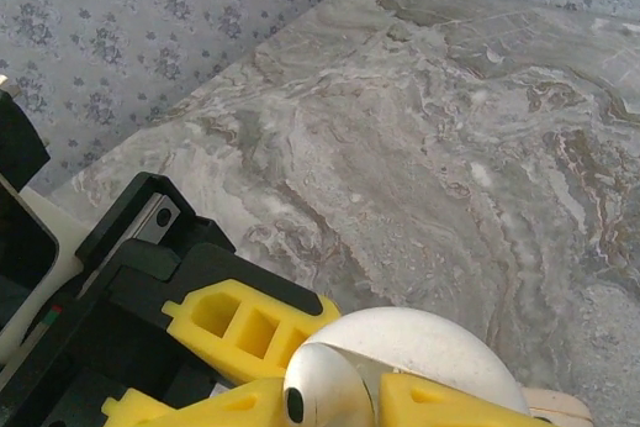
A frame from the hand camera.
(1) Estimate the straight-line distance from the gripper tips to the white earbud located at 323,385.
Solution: 0.011m
